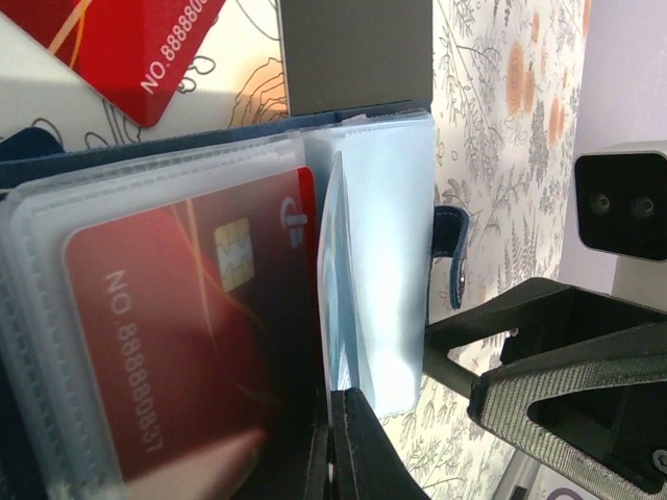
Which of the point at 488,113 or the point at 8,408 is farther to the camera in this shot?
the point at 488,113

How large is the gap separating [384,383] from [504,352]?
83 millimetres

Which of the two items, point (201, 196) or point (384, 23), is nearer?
point (201, 196)

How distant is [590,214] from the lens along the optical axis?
0.624ft

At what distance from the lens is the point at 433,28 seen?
0.538ft

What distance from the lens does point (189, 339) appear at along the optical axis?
78mm

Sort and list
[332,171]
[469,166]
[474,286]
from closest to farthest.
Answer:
[332,171], [469,166], [474,286]

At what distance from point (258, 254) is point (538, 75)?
11.95 inches

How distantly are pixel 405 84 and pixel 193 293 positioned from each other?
0.357 feet

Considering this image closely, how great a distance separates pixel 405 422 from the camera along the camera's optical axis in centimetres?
19.2

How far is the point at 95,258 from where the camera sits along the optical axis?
0.060m

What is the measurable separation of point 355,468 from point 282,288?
1.73 inches

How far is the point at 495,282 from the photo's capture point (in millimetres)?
290

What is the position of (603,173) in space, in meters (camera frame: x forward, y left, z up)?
(0.179, -0.107, 0.030)

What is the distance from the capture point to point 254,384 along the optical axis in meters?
0.095

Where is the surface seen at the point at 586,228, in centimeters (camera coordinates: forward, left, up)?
(19.4, -10.8, 0.9)

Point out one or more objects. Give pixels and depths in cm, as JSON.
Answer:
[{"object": "red card", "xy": [192, 323], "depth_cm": 7.7}]

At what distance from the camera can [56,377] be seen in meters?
0.060
